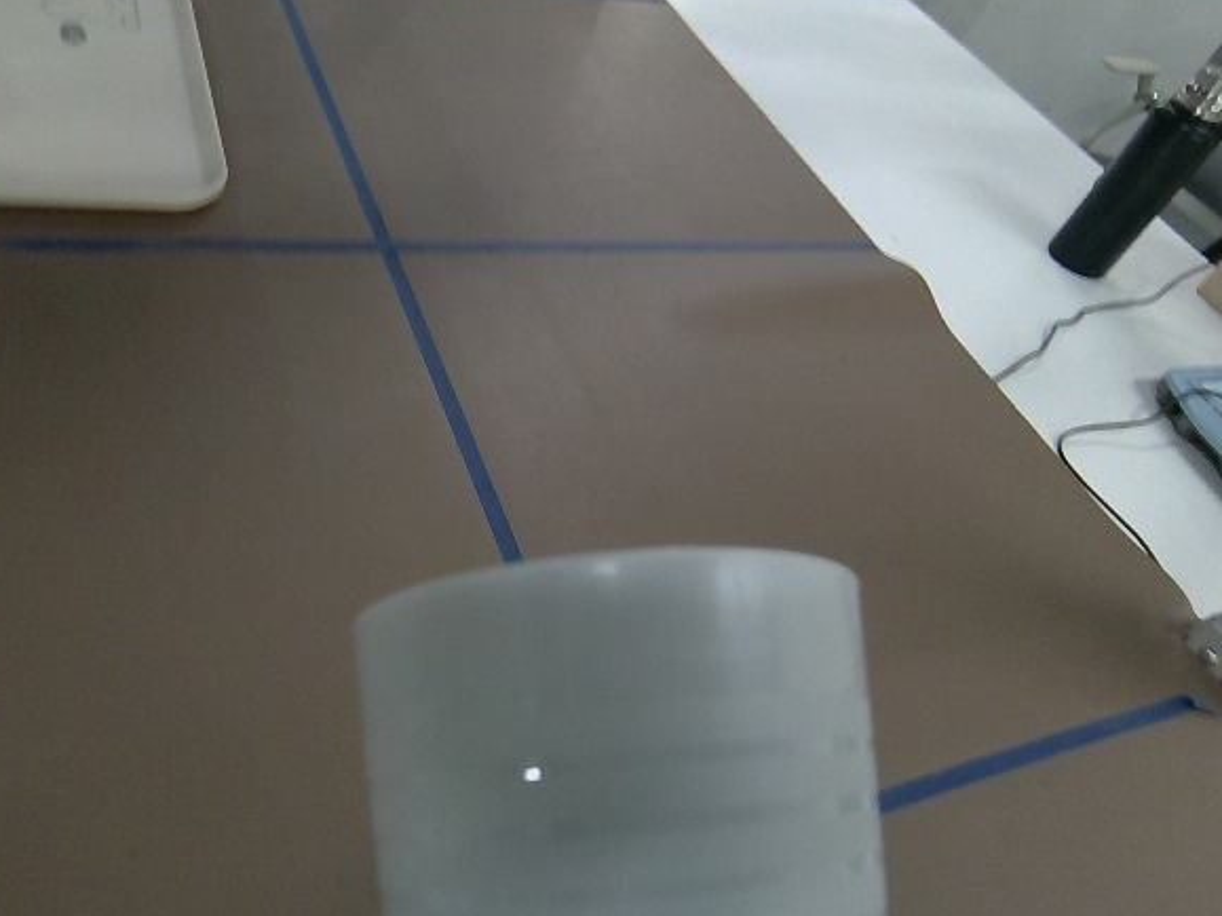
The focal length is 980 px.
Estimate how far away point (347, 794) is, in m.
0.369
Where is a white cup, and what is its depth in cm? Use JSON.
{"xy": [619, 739], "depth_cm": 10.8}
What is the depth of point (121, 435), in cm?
44.9
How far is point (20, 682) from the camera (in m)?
0.362
